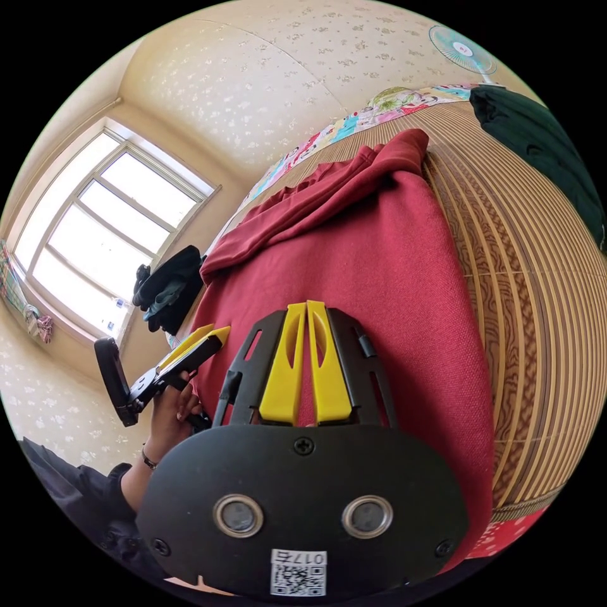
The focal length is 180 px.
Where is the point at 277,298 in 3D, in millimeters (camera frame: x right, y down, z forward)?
(-27, -14, 183)

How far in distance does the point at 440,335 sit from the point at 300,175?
573 millimetres

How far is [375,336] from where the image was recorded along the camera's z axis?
0.101 metres

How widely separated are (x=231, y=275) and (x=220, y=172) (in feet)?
5.277

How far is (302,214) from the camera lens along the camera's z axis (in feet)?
0.693

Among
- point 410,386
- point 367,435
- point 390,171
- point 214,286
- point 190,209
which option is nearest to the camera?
point 367,435

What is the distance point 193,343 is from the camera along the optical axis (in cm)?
21.3

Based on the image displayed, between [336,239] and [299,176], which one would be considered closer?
[336,239]

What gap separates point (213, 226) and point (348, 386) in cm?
157.6

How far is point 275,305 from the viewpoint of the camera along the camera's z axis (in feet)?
0.593

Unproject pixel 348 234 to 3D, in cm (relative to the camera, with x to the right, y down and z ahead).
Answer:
(4.4, -7.5, 16.0)

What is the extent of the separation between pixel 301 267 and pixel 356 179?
102 mm

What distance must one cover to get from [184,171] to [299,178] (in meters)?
1.416

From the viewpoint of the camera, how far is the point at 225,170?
1217 mm

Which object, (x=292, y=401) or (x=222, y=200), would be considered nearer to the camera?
(x=292, y=401)

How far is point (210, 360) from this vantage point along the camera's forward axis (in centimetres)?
21.4

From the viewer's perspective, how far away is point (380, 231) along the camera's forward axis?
12.9cm

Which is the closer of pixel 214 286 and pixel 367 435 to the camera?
pixel 367 435

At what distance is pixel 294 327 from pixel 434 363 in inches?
3.04

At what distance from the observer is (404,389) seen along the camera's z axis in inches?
3.03

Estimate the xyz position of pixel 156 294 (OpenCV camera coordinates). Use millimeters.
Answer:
(-481, -55, 464)

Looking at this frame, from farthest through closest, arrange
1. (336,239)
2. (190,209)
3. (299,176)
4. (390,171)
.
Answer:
(190,209) > (299,176) > (336,239) > (390,171)

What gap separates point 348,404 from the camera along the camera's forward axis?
6.3 centimetres
